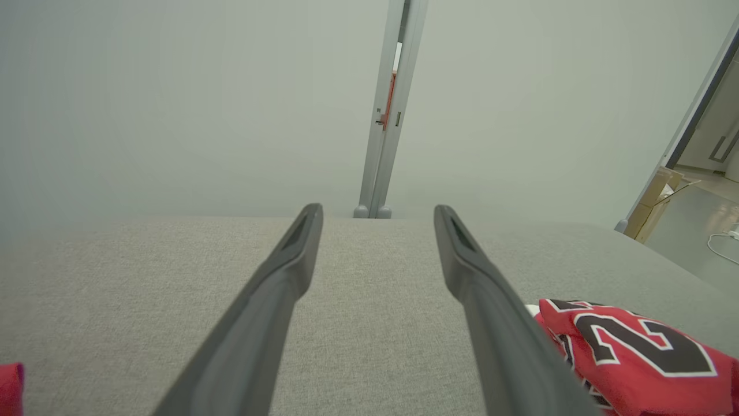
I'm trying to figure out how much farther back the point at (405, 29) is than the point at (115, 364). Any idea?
Depth difference is 40.1 centimetres.

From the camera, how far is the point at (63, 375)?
About 19.1 centimetres from the camera.

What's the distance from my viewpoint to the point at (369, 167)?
Its depth is about 73.2 centimetres.

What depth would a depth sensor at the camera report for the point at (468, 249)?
About 8.3 centimetres.

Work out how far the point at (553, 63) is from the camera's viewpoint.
It's roughly 70.3 centimetres from the lens.

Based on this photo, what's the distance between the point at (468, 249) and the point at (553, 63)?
Close to 84.1 centimetres.

